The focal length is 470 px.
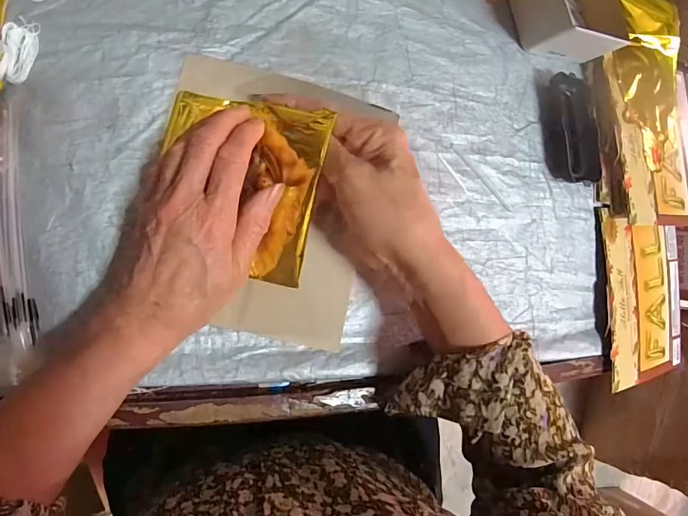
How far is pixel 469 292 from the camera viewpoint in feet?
0.97

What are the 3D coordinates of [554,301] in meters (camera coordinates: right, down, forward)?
(0.211, 0.037, 0.428)

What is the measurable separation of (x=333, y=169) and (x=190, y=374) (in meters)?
0.17

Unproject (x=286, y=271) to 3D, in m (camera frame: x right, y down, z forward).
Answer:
(-0.040, 0.010, 0.323)

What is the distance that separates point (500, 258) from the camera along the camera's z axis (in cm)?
40.6

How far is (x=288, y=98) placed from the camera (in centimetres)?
32.4

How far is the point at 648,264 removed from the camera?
1.518ft

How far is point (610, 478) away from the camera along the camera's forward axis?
1613 millimetres

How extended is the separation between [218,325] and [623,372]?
1.390 ft

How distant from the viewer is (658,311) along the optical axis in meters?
0.47

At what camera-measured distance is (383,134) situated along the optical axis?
30.0 centimetres

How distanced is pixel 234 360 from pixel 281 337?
3.9 cm

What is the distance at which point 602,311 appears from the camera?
0.44 metres

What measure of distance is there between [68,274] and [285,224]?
0.527 ft

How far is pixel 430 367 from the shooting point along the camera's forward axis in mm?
320

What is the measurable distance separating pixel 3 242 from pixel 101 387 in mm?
133

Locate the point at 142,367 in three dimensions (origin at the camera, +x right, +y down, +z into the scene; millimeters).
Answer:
(-127, 69, 271)
